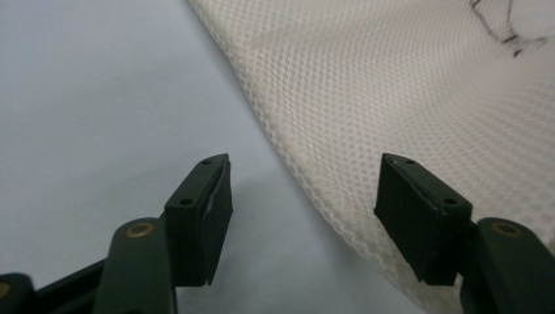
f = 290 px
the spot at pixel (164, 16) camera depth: 16.0 centimetres
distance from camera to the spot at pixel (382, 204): 9.4 centimetres
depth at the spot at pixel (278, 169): 13.1 centimetres
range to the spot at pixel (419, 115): 16.9 centimetres
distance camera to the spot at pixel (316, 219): 12.3 centimetres
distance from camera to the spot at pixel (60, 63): 13.7 centimetres
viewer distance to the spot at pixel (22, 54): 13.5 centimetres
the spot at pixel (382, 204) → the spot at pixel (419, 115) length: 9.9 centimetres
